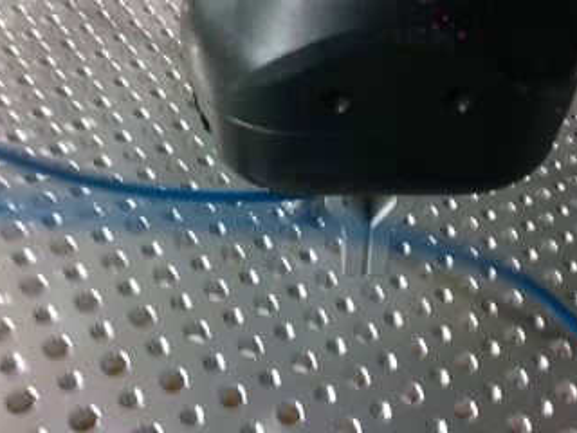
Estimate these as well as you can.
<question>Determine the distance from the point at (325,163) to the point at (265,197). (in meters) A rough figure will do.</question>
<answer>Roughly 0.16 meters.</answer>
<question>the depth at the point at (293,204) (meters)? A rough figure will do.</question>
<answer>Roughly 0.25 meters.</answer>
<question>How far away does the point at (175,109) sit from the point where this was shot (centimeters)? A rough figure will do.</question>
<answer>Roughly 29 centimeters.</answer>
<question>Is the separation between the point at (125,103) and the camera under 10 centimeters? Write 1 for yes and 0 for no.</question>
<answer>0</answer>
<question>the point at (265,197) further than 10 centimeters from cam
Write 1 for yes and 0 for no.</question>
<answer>1</answer>
